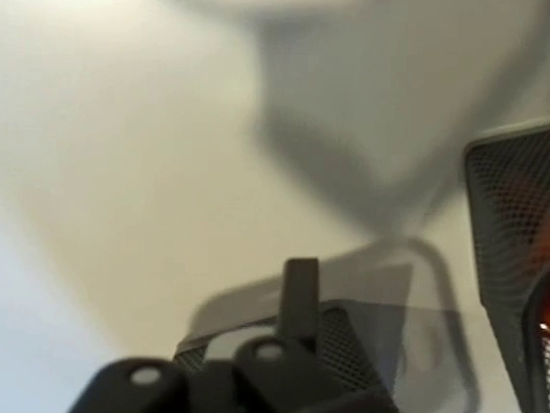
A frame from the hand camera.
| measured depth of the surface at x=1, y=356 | 291 millimetres |
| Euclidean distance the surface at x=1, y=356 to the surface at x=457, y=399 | 182 millimetres |
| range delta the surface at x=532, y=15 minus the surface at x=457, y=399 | -68 millimetres |
